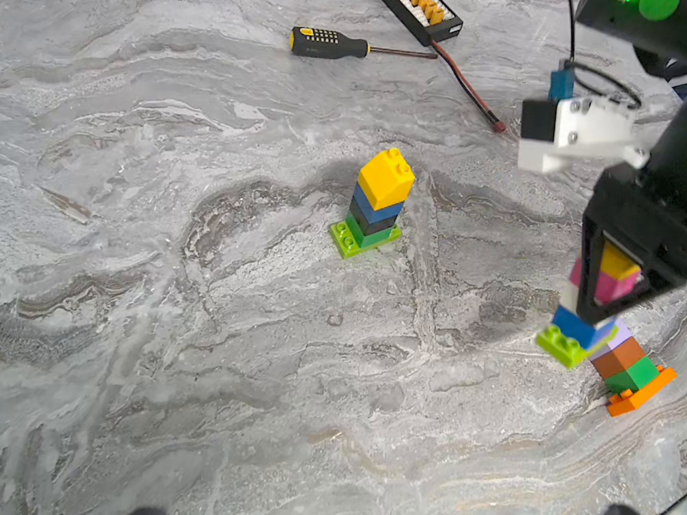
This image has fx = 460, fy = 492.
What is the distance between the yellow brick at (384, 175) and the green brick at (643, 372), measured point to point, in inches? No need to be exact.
11in.
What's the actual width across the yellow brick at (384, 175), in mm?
42mm.
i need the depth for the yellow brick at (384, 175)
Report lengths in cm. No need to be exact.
37cm.
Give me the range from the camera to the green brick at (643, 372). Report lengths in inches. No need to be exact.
16in.
